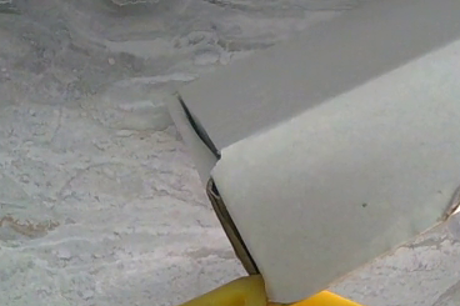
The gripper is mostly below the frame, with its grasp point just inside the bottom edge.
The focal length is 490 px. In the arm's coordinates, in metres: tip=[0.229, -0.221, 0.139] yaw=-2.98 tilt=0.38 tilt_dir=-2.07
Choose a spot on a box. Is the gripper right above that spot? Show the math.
Box: pixel (344, 138)
Going straight down, the gripper lands at: (194, 159)
Error right in the picture ≈ 0.014 m
Error up in the picture ≈ 0.032 m
Picture right, in the arm's axes = (cos(yaw), sin(yaw)) = (cos(-2.98), sin(-2.98)) = (-0.987, -0.161)
Picture up, in the arm's axes = (-sin(yaw), cos(yaw)) = (0.161, -0.987)
Move = error right × picture right + error up × picture up = 0.014 × (-0.987, -0.161) + 0.032 × (0.161, -0.987) = (-0.009, -0.034) m
New position = tip + move = (0.229, -0.221) + (-0.009, -0.034) = (0.220, -0.255) m
Length of the move = √((-0.009)² + (-0.034)²) = 0.035 m
Lined up (within 0.02 m)? 0.035 ≥ 0.02, so no
